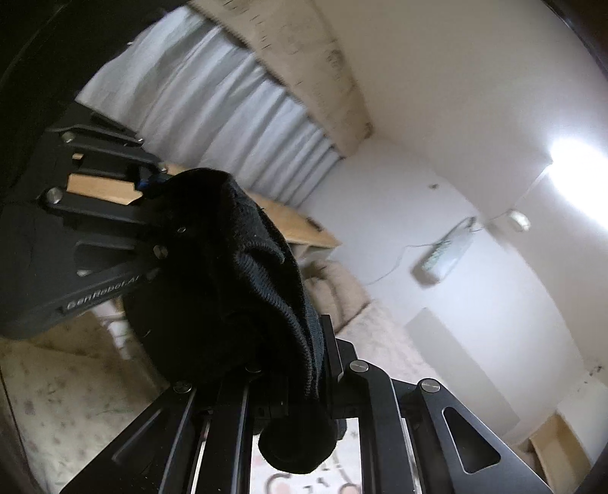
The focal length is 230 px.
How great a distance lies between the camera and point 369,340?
83.3 cm

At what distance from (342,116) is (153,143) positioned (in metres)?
0.77

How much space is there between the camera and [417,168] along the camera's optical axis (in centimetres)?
107.6

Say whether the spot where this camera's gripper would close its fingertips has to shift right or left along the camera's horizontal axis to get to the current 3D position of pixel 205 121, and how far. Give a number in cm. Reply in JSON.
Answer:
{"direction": "left", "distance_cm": 29.0}

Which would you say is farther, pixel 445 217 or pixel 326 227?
pixel 326 227

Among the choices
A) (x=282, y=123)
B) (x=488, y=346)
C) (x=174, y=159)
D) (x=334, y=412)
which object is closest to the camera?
(x=334, y=412)

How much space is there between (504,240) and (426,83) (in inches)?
34.43

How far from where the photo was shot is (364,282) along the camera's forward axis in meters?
1.21

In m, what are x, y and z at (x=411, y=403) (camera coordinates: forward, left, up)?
(0.061, -0.035, -0.047)

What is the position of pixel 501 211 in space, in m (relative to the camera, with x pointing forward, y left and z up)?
(0.760, -0.871, 0.218)

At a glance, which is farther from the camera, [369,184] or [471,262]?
[369,184]

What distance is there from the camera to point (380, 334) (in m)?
0.85

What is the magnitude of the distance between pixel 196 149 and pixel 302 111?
0.42 m

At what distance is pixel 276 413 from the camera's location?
6.2cm

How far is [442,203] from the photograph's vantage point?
40.65 inches

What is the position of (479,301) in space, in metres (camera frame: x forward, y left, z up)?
(0.948, -0.885, -0.214)

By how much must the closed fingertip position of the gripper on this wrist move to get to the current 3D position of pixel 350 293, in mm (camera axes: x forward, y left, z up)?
(814, -179, -102)

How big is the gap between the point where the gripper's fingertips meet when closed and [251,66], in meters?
0.70

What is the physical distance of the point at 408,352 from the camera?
0.85 m

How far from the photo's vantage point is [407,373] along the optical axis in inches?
31.29

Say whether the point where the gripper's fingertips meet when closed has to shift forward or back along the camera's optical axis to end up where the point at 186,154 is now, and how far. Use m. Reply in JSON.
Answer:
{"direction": "forward", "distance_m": 0.448}

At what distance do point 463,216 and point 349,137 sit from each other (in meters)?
0.70

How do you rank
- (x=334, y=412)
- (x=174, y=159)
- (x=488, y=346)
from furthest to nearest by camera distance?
(x=488, y=346) > (x=174, y=159) > (x=334, y=412)

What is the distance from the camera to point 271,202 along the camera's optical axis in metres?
1.02

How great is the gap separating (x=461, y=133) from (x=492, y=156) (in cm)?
13.3

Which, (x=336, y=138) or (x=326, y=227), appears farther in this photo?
(x=326, y=227)

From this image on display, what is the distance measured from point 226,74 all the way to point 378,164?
0.93m
